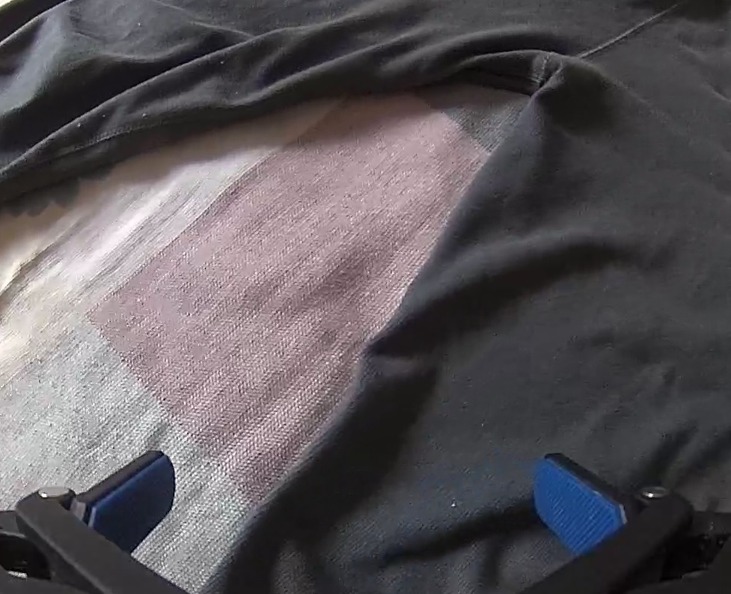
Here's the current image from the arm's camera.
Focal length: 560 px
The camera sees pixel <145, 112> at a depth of 0.219 m.
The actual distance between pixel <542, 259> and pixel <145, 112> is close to 0.176 m.
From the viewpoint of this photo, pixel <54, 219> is 0.209 m away.
